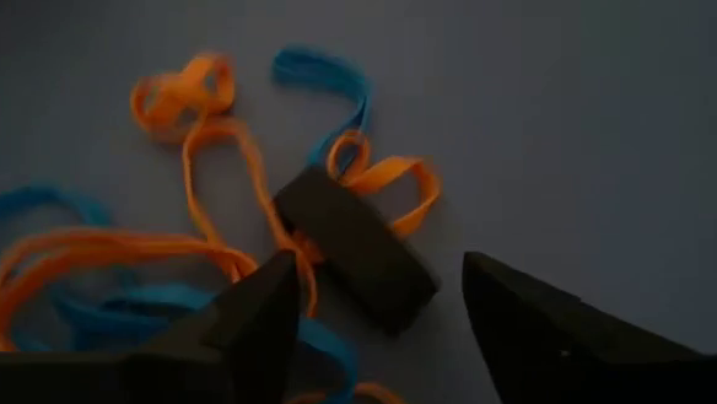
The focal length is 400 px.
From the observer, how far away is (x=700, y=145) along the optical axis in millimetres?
163

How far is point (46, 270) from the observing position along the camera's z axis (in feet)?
0.345

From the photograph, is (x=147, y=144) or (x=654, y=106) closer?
(x=147, y=144)

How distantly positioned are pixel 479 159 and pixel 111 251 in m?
0.123

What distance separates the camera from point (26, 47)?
146 millimetres

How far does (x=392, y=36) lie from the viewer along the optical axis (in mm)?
170

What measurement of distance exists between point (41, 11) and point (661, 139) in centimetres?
25.4

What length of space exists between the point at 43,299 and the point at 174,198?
45 mm

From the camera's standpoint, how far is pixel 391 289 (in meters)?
0.106

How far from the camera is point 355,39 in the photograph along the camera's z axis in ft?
0.548

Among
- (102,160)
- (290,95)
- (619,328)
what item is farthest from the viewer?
(290,95)

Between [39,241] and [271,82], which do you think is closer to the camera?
[39,241]

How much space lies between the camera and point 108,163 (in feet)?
0.423

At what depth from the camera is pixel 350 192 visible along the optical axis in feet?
0.381

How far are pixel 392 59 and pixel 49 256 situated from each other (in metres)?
0.136

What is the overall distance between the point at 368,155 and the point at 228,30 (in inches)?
3.20

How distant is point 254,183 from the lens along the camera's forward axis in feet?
0.430

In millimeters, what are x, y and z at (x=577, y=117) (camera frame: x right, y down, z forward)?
(88, -34, 162)

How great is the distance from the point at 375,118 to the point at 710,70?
16.0 centimetres

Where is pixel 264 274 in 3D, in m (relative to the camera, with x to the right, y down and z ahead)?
(-0.021, 0.016, 0.088)

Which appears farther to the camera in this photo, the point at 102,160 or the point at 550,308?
the point at 102,160

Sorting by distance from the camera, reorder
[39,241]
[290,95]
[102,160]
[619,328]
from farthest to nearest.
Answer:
[290,95]
[102,160]
[39,241]
[619,328]

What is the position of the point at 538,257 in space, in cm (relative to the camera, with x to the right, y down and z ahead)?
(5.9, 1.8, 13.3)
